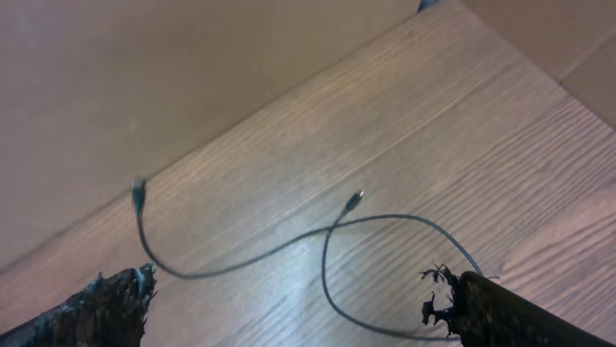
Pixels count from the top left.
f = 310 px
Query: Is the separation between the spot at pixel <166, 41> and the camera under 30 inches?
1) Yes 2) No
Result: 1
Query: How far away from the viewer does the spot at pixel <338, 114> sit?
1) 9.5 inches 2) 18.8 inches 3) 13.4 inches
Result: 2
Query: Report the depth value at the spot at pixel <398, 91>.
1) 18.8 inches 2) 35.5 inches 3) 66.9 inches 4) 126.2 inches
Result: 1
Query: distance camera the spot at pixel <195, 326>
1) 9.3 inches 2) 15.8 inches
Result: 2
Query: Compared with the spot at pixel <51, 216>, is the spot at pixel <524, 68> closer to the camera?
1) No 2) Yes
Result: 1
Query: Estimate depth: the spot at pixel <150, 266>.
1) 7.7 inches 2) 16.5 inches 3) 35.3 inches
Result: 2
